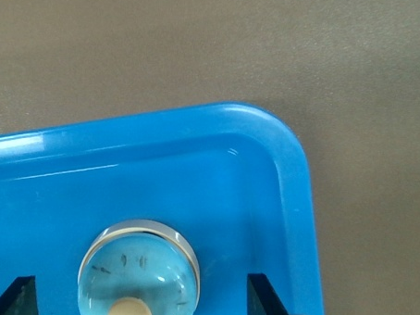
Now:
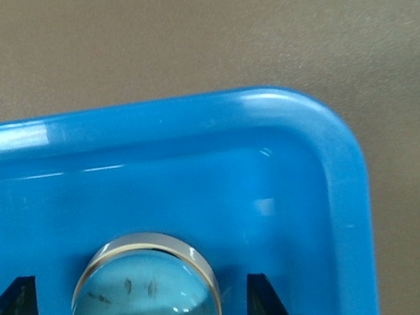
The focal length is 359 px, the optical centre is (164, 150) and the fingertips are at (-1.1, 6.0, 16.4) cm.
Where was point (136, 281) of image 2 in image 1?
[129, 256]
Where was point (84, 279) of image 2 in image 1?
[88, 256]
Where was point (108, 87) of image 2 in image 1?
[105, 100]
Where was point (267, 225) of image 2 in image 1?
[235, 210]
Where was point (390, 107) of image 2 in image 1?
[335, 115]
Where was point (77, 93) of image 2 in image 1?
[79, 105]
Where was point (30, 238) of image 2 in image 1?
[42, 225]
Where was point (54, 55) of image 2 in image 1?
[60, 74]
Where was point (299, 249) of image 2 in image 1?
[260, 229]
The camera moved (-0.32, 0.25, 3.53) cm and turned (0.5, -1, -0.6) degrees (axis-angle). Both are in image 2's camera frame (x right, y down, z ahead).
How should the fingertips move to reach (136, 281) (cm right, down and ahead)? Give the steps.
Same point in image 1: (129, 256)
Lens distortion: small
With the camera's turn undone = (129, 256) rotated by (-0.5, 1, 0.6) degrees = (134, 259)
Parallax in y = 259 - 281 = -22 px
Pixels from centre = 259 - 150 = 109 px
Depth = (focal length × move down - pixels from centre × move ahead) / parallax = (359 × 0.25 - 109 × 3.53) / (-22) = (89.75 - 384.77) / (-22) = -295.02 / (-22) = 13.4 cm
Right of the camera = (x - centre x) × depth / focal length = (136 - 164) × 13.4 / 359 = -1.0 cm
Down from the camera = (y - centre y) × depth / focal length = (281 - 150) × 13.4 / 359 = 4.9 cm
Offset = (right, down, depth) - fingertips = (-1.0, 4.9, 13.4) - (-1.1, 6.0, 16.4) = (0.1, -1.1, -3.0) cm
Between the fingers? maybe
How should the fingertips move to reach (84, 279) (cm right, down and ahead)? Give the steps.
Same point in image 1: (88, 256)
Lens distortion: small
With the camera's turn undone = (88, 256) rotated by (-0.5, 1, 0.6) degrees = (93, 258)
Parallax in y = 258 - 279 = -21 px
Pixels from centre = 258 - 150 = 108 px
Depth = (focal length × move down - pixels from centre × move ahead) / parallax = (359 × 0.25 - 108 × 3.53) / (-21) = (89.75 - 381.24) / (-21) = -291.49 / (-21) = 13.9 cm
Right of the camera = (x - centre x) × depth / focal length = (84 - 164) × 13.9 / 359 = -3.1 cm
Down from the camera = (y - centre y) × depth / focal length = (279 - 150) × 13.9 / 359 = 5.0 cm
Offset = (right, down, depth) - fingertips = (-3.1, 5.0, 13.9) - (-1.1, 6.0, 16.4) = (-2.0, -1.0, -2.5) cm
Between the fingers? maybe
